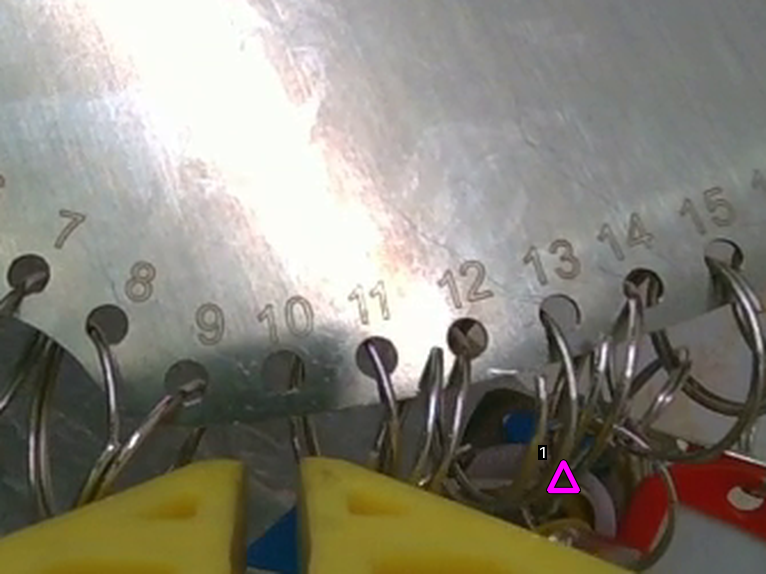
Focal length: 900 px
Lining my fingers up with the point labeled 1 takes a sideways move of 3.0 centimetres to the right.
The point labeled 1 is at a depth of 9.3 centimetres.
